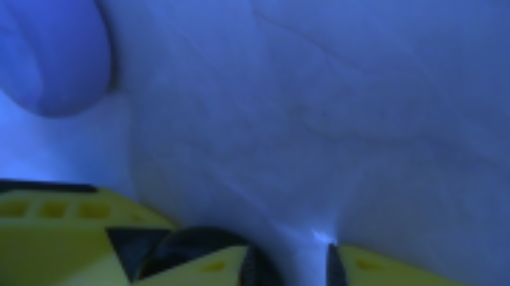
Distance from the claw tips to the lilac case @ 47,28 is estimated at 8.4 cm.
